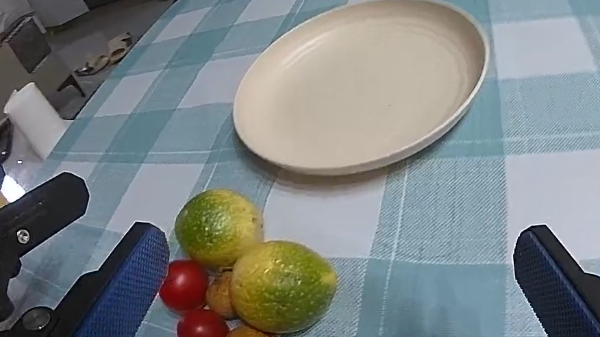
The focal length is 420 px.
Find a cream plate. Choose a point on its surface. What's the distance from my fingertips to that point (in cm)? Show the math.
Where the fingertips would meet: pixel (344, 230), depth ≈ 12.9 cm
Cream plate: pixel (364, 83), depth ≈ 34.0 cm
Forward = object depth − fingertip depth = 34.0 − 12.9 = 21.1 cm
Right of the fingertips ≈ 1.8 cm
Down from the fingertips ≈ -6.1 cm
Distance = √(forward² + right² + down²) = √(21.1² + 1.8² + (-6.1)²) = 22.0 cm
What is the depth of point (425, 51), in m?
0.347
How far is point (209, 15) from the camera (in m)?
0.559
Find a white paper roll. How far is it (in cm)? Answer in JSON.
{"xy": [30, 111], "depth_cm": 55.3}
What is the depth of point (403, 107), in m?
0.308
